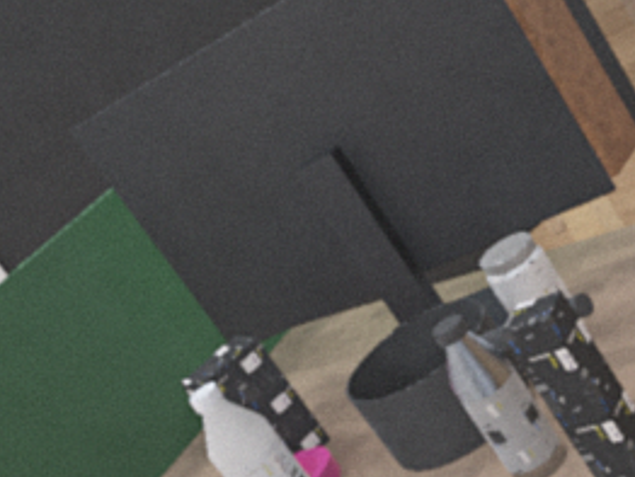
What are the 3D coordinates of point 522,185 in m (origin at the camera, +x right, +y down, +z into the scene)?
(0.226, -0.059, 1.369)

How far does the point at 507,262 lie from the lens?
1.274 m

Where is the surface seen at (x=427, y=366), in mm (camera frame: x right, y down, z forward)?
(122, 143, 1376)

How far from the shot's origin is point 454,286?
1.658m

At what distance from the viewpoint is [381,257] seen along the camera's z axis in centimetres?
145.5

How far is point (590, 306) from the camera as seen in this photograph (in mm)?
1083

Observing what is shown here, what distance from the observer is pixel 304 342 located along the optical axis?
1.832 m

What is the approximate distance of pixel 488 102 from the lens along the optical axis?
4.381ft

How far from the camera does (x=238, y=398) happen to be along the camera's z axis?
1415 millimetres

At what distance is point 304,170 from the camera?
1.434 metres

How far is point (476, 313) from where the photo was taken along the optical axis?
4.313 ft
